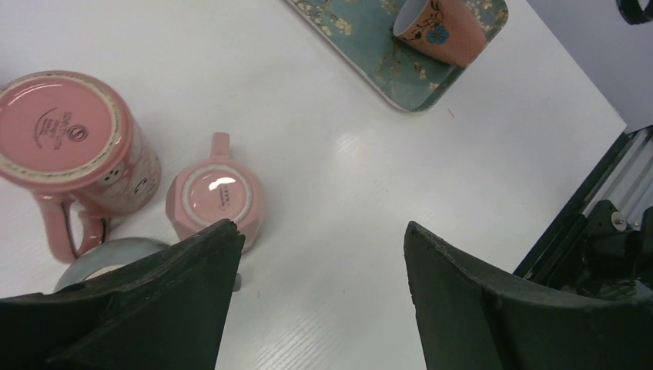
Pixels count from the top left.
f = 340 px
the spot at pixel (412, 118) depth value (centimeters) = 44.3
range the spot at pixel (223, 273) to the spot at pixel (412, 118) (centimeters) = 37.1
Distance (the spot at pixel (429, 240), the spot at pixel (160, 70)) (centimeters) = 36.0
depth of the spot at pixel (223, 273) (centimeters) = 12.7
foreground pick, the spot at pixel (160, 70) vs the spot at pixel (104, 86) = spot at pixel (104, 86)
